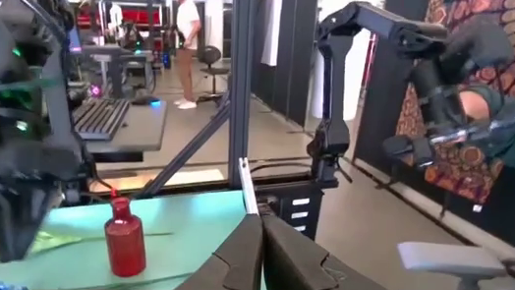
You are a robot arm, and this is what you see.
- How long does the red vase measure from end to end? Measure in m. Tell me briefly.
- 0.131m end to end.
